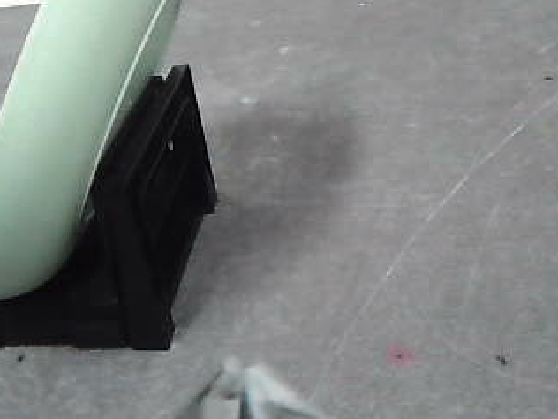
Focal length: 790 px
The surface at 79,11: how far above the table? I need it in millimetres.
about 146mm

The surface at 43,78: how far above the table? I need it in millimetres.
about 132mm

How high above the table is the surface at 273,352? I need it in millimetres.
about 0mm

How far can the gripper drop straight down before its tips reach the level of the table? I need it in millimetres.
about 122mm

